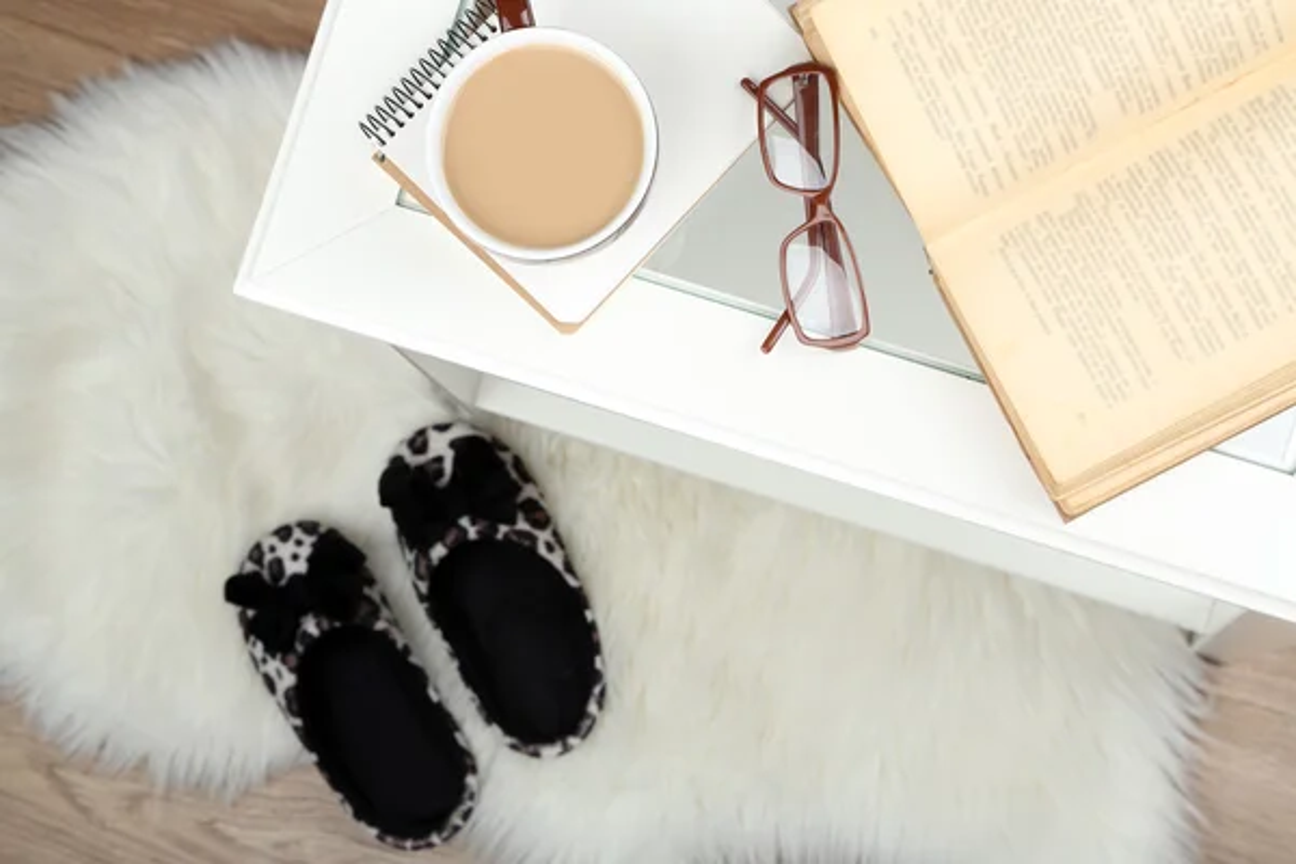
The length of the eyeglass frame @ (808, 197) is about 0.134 m.
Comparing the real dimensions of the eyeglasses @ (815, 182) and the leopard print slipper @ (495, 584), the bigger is the leopard print slipper.
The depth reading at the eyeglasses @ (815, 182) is 0.913 m.
